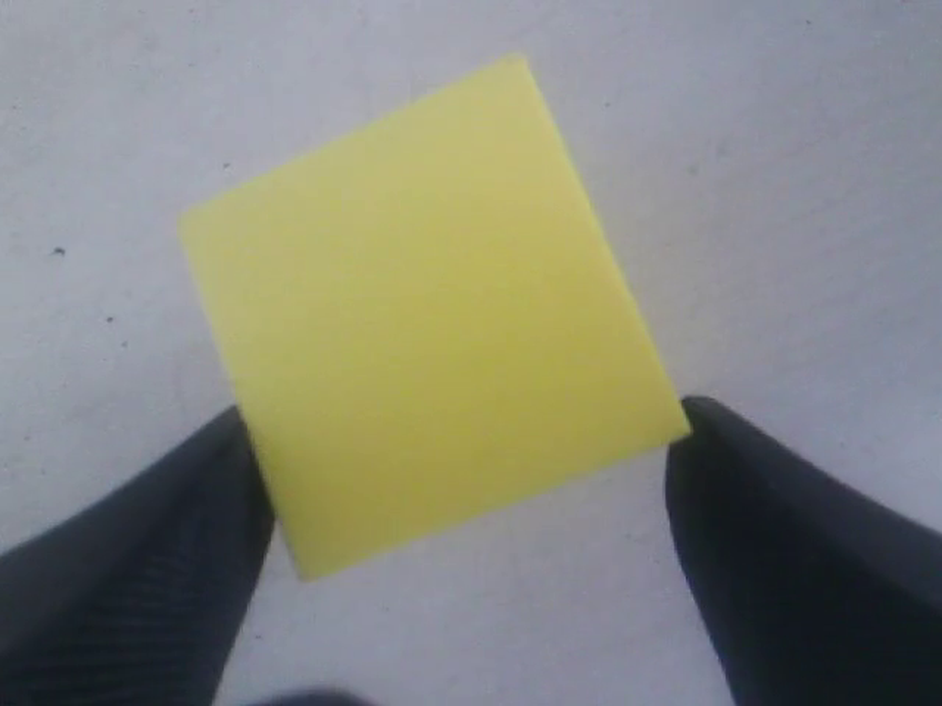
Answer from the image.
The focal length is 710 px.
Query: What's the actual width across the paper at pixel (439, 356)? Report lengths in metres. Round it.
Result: approximately 0.06 metres
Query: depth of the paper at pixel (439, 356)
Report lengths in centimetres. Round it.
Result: approximately 11 centimetres
